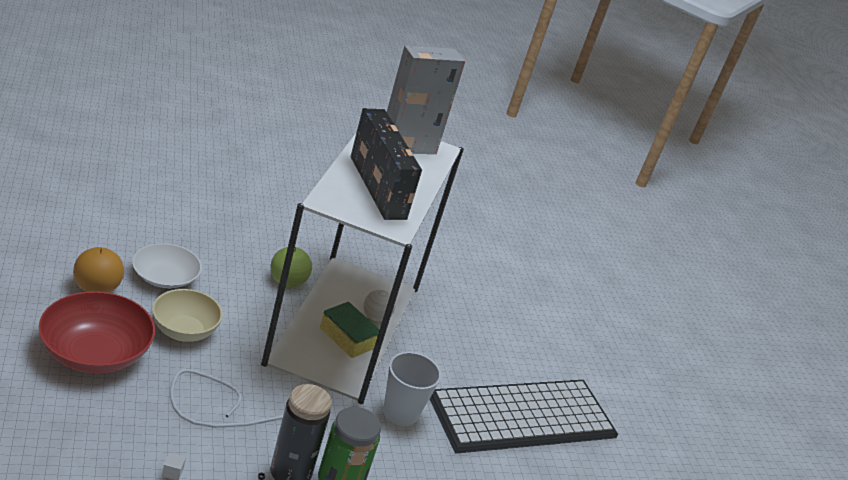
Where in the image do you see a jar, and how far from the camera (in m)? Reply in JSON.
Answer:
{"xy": [301, 433], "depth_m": 1.365}

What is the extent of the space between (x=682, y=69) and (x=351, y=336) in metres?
1.928

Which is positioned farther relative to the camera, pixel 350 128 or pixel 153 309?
pixel 350 128

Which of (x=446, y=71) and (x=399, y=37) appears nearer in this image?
(x=446, y=71)

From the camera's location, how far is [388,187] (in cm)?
145.9

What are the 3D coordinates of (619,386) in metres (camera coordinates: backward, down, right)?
(-1.811, 0.261, 0.349)

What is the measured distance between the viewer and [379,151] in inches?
58.60

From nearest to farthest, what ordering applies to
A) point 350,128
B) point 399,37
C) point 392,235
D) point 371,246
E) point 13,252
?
point 392,235 < point 13,252 < point 371,246 < point 350,128 < point 399,37

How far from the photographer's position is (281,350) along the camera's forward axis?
1.650m

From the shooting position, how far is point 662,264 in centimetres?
219.4

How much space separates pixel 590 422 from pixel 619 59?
170.8 centimetres

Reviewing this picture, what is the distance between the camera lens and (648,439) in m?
1.714

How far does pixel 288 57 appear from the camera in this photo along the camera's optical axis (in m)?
2.543

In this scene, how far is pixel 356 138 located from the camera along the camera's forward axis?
157.1 cm

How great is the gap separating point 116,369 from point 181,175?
60.0 cm

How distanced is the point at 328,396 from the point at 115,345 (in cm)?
39.4

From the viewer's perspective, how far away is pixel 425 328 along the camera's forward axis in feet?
5.912

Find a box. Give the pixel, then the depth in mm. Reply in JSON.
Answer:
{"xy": [424, 95], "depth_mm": 1593}

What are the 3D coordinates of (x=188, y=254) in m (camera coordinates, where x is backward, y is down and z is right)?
(-1.761, 0.025, -0.409)
